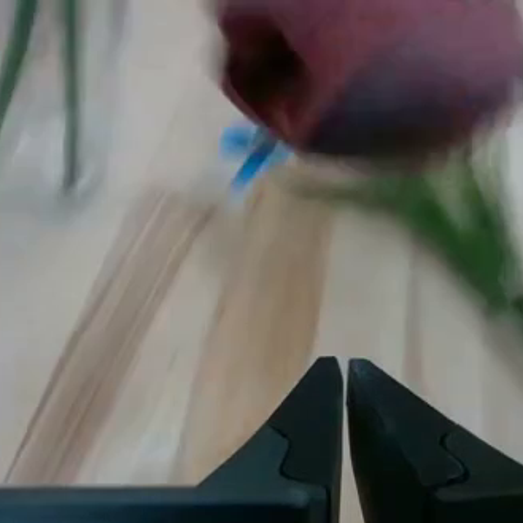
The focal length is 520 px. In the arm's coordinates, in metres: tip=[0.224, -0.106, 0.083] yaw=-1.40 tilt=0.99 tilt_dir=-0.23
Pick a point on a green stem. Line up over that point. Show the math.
Green stem: pixel (13, 72)
Going straight down, the gripper lands at: (202, 456)
Error right in the picture: about -0.093 m
Error up in the picture: about 0.135 m
Picture right, in the arm's axes = (cos(yaw), sin(yaw)) = (cos(-1.40), sin(-1.40)) = (0.170, -0.985)
Picture up, in the arm's axes = (-sin(yaw), cos(yaw)) = (0.985, 0.170)
Move = error right * picture right + error up * picture up = -0.093 * (0.170, -0.985) + 0.135 * (0.985, 0.170) = (0.117, 0.115) m
Target = tip + move = (0.224, -0.106) + (0.117, 0.115) = (0.341, 0.009) m
Length of the move = sqrt(0.117^2 + 0.115^2) = 0.164 m
Already lined up (within 0.02 m)? 0.164 >= 0.02, so no
